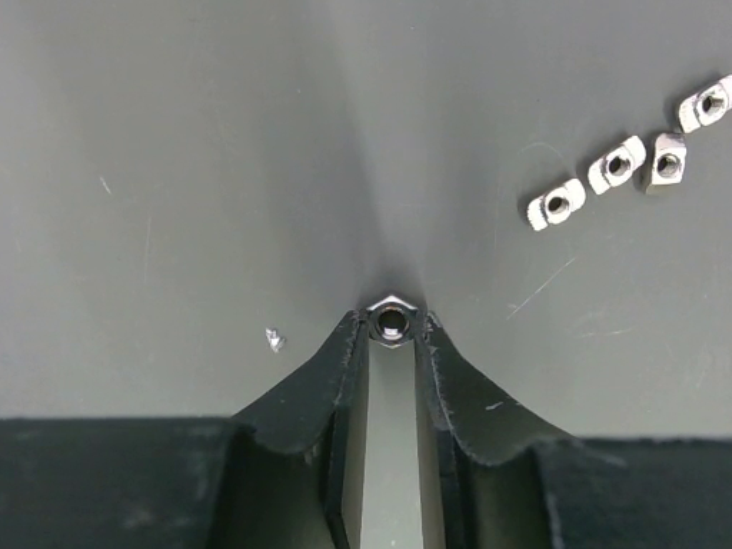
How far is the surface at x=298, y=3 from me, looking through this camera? That's 12.7 cm.
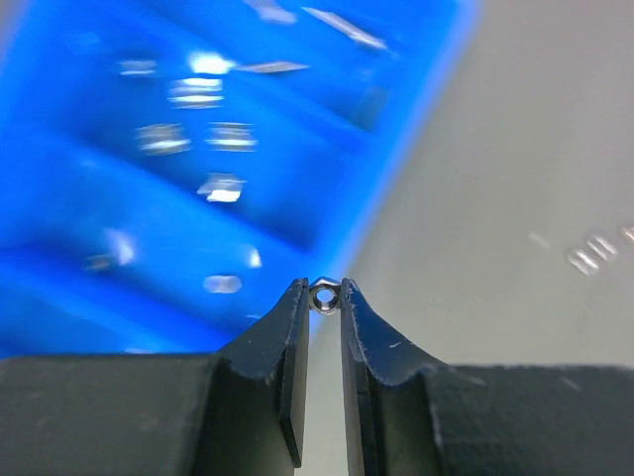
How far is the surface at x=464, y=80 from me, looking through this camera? That's 29.5 cm.
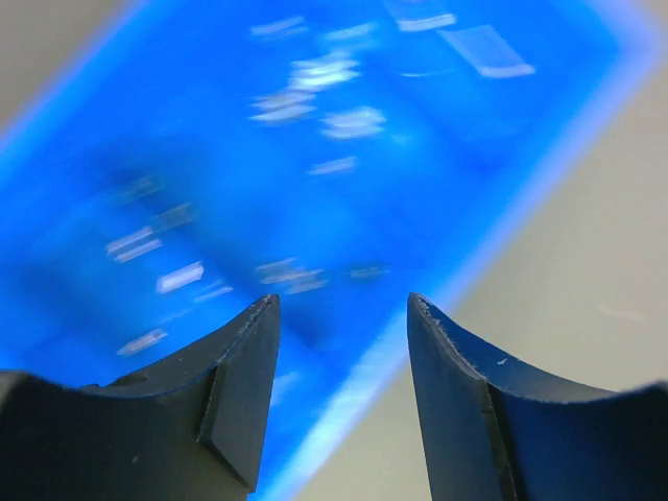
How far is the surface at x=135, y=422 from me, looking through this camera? That's 4.9 cm.
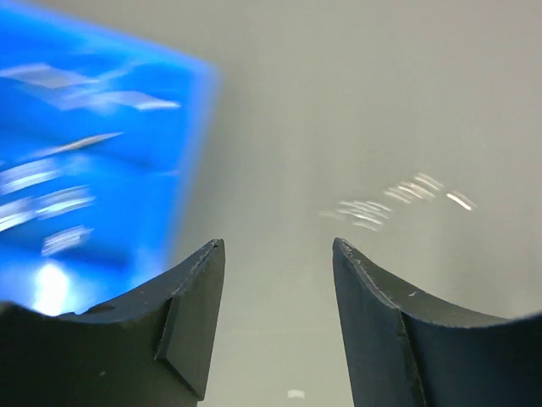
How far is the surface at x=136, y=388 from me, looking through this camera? That's 6.5 cm.
